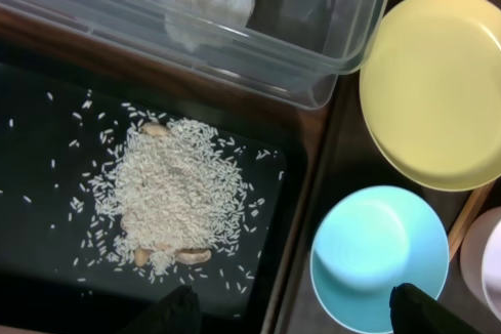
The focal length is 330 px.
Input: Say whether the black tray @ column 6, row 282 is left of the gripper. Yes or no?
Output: Yes
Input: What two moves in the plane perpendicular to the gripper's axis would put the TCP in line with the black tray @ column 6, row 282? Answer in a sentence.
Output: The in-plane displacement from the gripper axis to the black tray @ column 6, row 282 amounts to 224 mm left and 110 mm down.
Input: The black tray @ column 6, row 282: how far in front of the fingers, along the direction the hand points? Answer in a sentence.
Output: Along the gripper's pointing direction, the black tray @ column 6, row 282 lies ahead of the fingertips by 127 mm.
